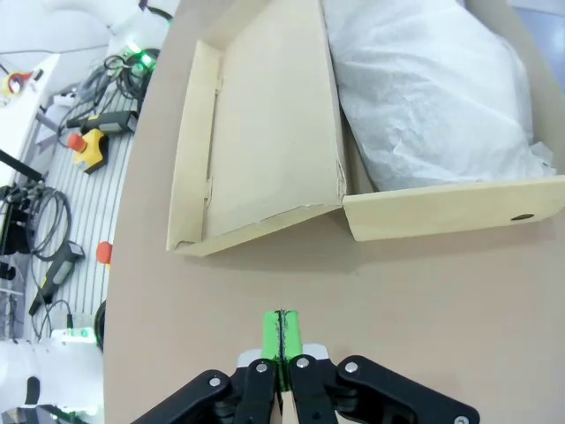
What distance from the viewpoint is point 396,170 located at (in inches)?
9.50

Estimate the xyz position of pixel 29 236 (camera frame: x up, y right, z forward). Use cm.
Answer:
(-5.1, -74.0, 73.1)

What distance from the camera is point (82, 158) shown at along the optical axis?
64.4 centimetres

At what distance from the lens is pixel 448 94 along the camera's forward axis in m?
0.234

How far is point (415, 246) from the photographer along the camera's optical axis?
11.93 inches

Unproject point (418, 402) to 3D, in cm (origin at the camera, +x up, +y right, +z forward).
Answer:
(-5.2, 3.9, 7.5)

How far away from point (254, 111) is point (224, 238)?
155 millimetres

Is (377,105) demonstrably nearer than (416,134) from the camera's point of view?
No

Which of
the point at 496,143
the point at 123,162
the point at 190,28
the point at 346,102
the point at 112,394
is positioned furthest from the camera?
the point at 123,162

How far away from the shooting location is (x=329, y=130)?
0.236 metres

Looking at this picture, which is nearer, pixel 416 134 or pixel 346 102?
pixel 416 134

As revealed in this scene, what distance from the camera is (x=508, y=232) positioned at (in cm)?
27.5

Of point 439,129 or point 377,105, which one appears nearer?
point 439,129

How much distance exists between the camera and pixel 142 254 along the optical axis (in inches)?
15.77

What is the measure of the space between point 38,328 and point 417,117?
0.893 m

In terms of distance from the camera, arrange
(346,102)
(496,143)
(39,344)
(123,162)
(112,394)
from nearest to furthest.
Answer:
(496,143) → (346,102) → (112,394) → (39,344) → (123,162)

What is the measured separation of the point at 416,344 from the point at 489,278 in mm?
99

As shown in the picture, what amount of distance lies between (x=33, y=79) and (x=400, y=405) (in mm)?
1354

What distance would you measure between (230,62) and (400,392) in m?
0.468

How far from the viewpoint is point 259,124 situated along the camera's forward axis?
13.17 inches

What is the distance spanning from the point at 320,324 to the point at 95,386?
1.429 ft

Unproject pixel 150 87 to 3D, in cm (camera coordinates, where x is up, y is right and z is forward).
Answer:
(23.4, -23.5, 50.6)

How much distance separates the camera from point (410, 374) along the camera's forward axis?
266 mm
